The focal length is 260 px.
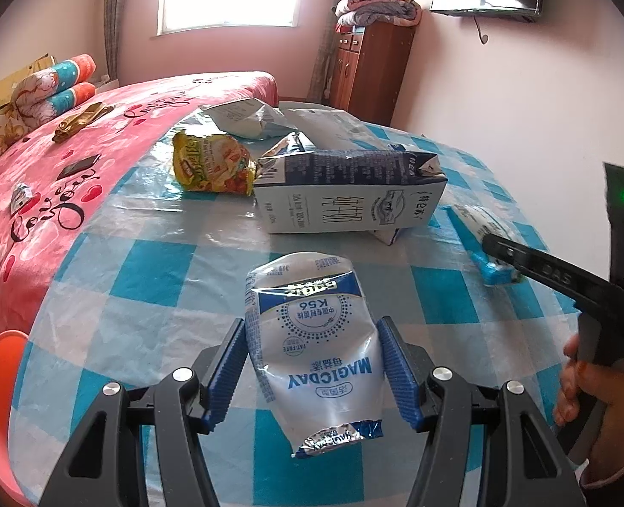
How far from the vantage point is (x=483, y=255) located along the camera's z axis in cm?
19.5

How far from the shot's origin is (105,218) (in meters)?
0.184

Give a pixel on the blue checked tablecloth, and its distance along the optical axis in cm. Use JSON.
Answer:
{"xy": [146, 285], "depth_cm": 15.3}

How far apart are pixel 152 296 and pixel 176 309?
0.021 m

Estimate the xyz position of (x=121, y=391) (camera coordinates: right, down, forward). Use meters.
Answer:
(-0.060, 0.043, 0.057)

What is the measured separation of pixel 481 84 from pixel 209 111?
948 millimetres

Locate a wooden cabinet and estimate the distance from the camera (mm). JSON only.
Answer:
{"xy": [372, 64], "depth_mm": 1243}

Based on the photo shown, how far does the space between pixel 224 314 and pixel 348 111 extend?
166.1 centimetres

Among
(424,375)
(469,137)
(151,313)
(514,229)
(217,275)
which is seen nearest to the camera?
(424,375)

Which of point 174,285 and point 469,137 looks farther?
point 469,137

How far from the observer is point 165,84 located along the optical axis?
110.9 centimetres

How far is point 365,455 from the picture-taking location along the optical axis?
10.6cm

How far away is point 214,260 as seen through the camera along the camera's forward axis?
0.586ft

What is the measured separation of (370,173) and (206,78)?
155.8cm

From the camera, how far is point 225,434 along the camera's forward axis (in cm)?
10.4

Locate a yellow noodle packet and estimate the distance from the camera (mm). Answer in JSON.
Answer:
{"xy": [210, 166], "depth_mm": 227}

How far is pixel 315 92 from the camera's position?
2249 millimetres

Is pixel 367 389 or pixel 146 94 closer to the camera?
pixel 367 389

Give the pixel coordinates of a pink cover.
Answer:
(61,157)

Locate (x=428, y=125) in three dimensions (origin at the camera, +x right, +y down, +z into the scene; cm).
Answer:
(57.1, -63.1, 108.0)

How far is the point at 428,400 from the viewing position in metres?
0.064

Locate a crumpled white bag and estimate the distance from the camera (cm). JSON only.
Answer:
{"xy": [244, 117], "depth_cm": 31.7}
